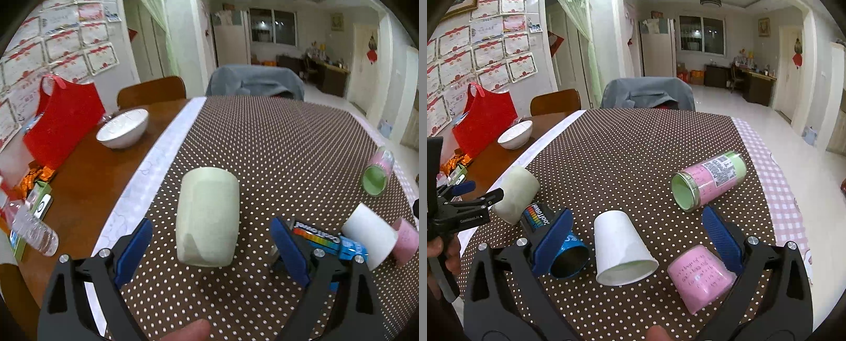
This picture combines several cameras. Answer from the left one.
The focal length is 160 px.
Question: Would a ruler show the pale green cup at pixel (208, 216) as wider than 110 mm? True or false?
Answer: False.

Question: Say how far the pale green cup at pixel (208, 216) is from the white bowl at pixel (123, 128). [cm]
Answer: 44.2 cm.

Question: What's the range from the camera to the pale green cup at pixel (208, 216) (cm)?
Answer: 15.8 cm.

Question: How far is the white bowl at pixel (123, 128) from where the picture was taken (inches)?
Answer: 17.6 in.

